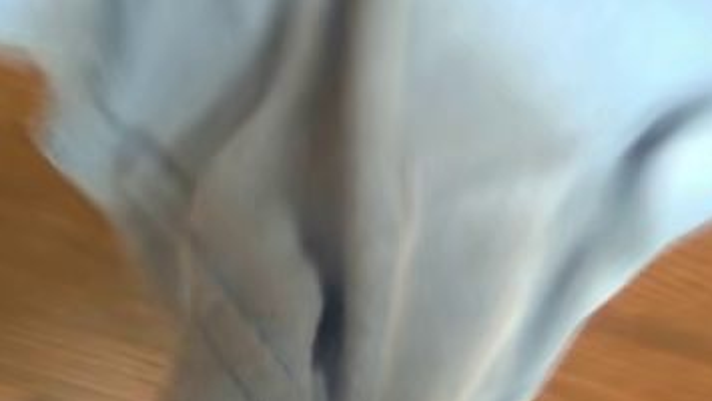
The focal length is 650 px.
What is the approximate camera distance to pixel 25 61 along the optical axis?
0.201m

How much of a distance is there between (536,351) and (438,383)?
3.8cm

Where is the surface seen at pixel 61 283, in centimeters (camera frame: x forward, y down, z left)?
(21.4, 2.8, 10.0)

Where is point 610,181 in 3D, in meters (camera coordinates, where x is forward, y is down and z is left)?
(0.227, -0.006, -0.086)

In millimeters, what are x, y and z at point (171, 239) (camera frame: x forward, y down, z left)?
(214, 13, 62)

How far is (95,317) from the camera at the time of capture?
0.714 ft

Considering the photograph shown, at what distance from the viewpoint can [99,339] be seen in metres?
0.219

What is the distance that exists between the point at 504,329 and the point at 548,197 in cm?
4.8

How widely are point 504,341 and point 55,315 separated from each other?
15.7cm

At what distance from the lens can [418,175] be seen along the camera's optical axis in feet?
0.711

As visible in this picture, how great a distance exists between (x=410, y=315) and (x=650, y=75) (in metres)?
0.112

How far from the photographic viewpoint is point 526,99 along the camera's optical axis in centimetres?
21.9

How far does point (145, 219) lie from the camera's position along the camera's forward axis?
0.213 m

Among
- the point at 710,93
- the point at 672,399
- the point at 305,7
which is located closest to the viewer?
the point at 305,7

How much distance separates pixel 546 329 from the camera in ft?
0.768

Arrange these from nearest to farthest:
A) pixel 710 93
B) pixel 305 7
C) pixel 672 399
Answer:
1. pixel 305 7
2. pixel 710 93
3. pixel 672 399

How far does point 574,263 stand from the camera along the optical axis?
0.230 metres

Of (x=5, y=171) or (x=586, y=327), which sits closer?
(x=5, y=171)

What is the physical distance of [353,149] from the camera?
0.692 feet

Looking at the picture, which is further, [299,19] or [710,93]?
[710,93]

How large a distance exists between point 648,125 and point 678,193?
0.088ft

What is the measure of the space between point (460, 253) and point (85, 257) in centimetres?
12.6
